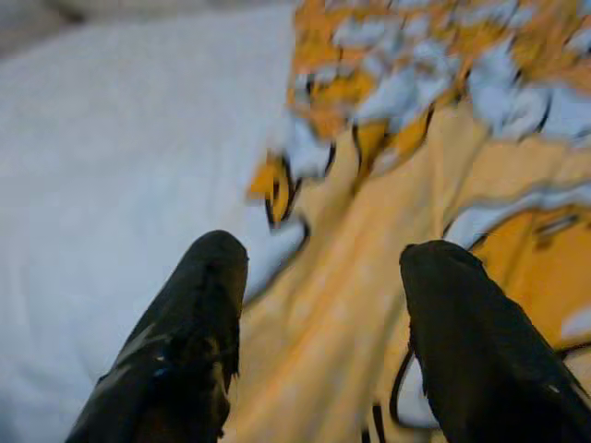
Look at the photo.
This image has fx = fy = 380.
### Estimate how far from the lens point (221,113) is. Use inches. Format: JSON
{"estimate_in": 20}

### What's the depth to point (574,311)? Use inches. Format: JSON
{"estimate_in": 9}

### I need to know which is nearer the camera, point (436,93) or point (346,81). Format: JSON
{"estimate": "point (436,93)"}

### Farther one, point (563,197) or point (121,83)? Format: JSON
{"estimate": "point (121,83)"}

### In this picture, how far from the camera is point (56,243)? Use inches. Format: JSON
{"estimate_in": 14}

